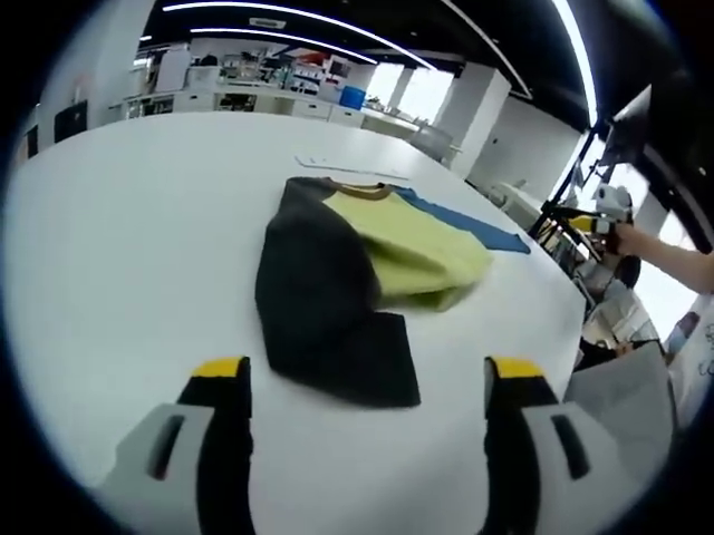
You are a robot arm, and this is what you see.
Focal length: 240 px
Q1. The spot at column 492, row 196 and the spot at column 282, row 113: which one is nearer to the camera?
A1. The spot at column 282, row 113

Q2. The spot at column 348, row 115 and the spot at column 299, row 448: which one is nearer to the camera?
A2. The spot at column 299, row 448

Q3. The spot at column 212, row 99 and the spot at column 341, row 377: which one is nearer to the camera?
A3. The spot at column 341, row 377

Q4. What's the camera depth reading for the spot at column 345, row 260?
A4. About 0.7 ft

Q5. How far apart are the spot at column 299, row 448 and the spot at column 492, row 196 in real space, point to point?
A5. About 11.0 ft

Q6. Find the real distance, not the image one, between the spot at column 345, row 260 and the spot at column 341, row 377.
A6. About 0.3 ft

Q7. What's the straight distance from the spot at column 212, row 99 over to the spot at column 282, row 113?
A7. About 2.7 ft

